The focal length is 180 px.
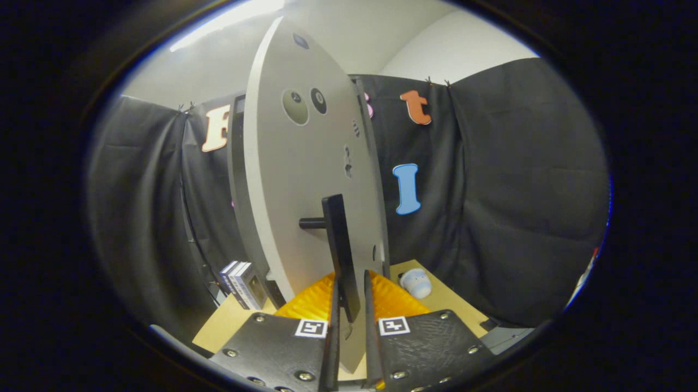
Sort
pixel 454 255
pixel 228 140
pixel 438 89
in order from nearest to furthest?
pixel 228 140 → pixel 438 89 → pixel 454 255

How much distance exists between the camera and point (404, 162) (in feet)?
3.096

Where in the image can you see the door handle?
(341,255)

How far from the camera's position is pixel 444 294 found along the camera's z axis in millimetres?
617

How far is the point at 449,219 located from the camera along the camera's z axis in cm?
106.8

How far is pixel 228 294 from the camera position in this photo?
0.793 m

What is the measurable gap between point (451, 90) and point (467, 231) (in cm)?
116.2

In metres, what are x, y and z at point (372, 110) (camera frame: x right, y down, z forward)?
(0.107, -0.584, 0.851)

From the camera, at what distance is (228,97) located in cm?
69.6

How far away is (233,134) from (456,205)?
1.228 metres

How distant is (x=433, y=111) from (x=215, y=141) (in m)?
1.324

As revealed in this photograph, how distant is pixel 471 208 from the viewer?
1.006m

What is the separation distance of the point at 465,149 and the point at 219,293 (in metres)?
1.952

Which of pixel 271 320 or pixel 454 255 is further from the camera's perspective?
pixel 454 255

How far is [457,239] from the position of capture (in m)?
1.121

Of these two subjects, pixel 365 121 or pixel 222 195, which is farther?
pixel 222 195

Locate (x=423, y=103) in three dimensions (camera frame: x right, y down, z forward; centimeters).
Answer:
(44.2, -72.2, 89.4)

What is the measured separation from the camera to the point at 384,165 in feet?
3.033
